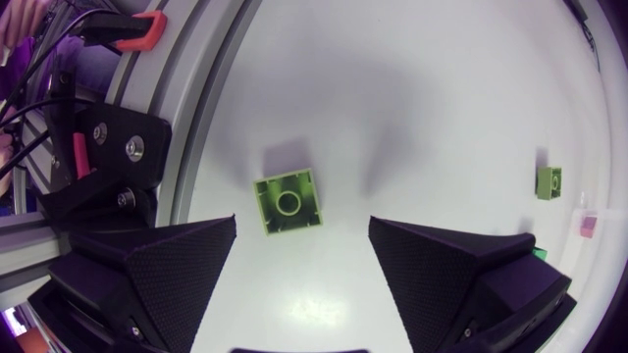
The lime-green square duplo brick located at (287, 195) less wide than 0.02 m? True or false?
False.

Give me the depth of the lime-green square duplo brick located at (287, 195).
12.2 cm.

